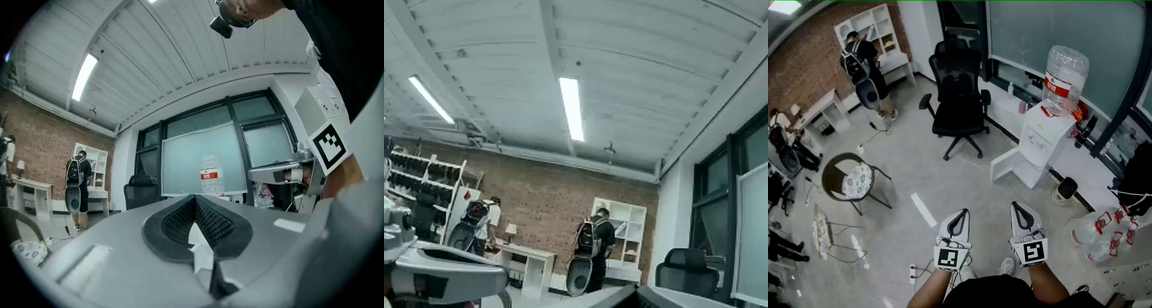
Quick one: depth of pixel (673,112), in feet? Answer: Relative to the camera, pixel (673,112) sits at a depth of 7.0 feet.
Compute the depth of pixel (672,105) in camera coordinates. Give it in feet. Answer: Relative to the camera, pixel (672,105) sits at a depth of 6.7 feet.
Which is at a greater distance from the camera, pixel (496,168) or pixel (644,249)? Answer: Comparing pixel (496,168) with pixel (644,249), the object at greater depth is pixel (496,168).
Tell me the depth offset from pixel (741,151) to pixel (663,191). Give it in feet. Answer: The distance from the camera to pixel (663,191) exceeds that to pixel (741,151) by 5.2 feet.
Is pixel (708,108) in excess of 3 feet from the lens? True or false? Answer: True.
